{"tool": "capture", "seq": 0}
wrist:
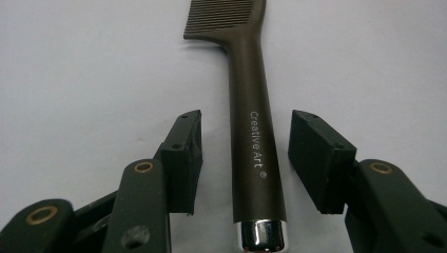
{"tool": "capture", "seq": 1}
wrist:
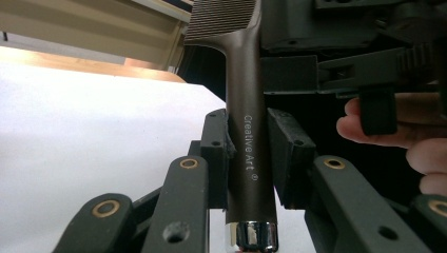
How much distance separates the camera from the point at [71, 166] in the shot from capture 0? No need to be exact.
Approx. 0.10 metres
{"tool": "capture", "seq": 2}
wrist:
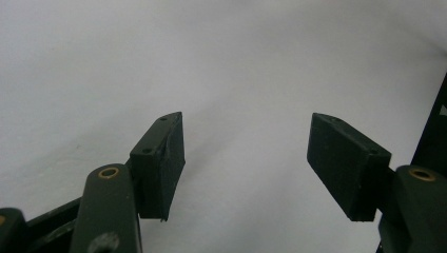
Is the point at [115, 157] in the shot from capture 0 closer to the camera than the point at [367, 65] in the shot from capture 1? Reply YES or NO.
YES
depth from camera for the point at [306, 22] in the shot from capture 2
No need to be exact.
Approx. 0.23 metres
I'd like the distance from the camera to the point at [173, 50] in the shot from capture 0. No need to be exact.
Approx. 0.14 metres
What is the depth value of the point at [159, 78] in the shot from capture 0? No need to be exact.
Approx. 0.13 metres
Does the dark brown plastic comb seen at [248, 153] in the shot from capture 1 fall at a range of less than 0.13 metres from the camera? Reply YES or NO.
YES
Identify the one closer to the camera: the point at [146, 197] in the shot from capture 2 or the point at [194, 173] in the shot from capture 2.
The point at [146, 197] in the shot from capture 2
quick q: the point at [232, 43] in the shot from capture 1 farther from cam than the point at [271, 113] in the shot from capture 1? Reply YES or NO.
YES
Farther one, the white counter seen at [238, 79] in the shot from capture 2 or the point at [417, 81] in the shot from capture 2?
The point at [417, 81] in the shot from capture 2
